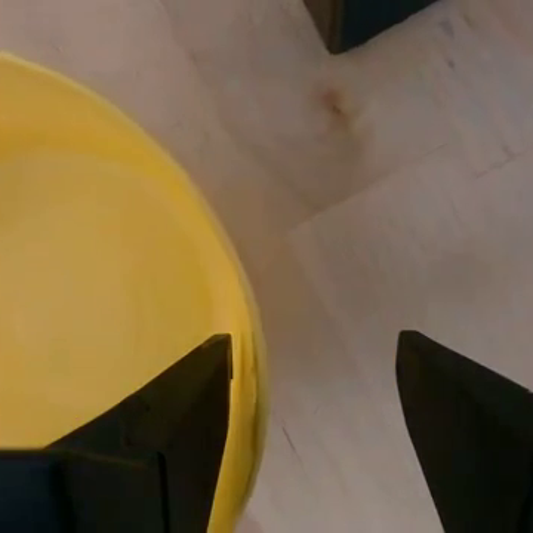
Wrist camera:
Q1. Moving forward 3.5 cm along where it's aimed, does the hand stay short of the plain yellow bowl @ x=14, y=265? Return a boolean.
A1. False

Q2. To center the gripper on the plain yellow bowl @ x=14, y=265, go left or right?
A2. Left.

Q3. tell me up or down in the wrist image to point at the plain yellow bowl @ x=14, y=265
A3. Up.

